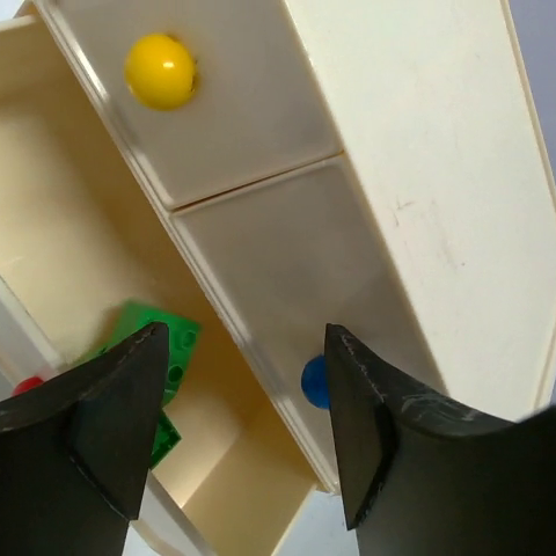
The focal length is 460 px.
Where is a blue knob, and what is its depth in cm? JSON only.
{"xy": [314, 381], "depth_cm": 15.5}
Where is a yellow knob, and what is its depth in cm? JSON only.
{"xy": [160, 71], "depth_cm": 11.7}
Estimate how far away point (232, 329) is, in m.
0.178
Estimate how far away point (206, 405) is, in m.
0.262
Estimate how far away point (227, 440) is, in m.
0.270
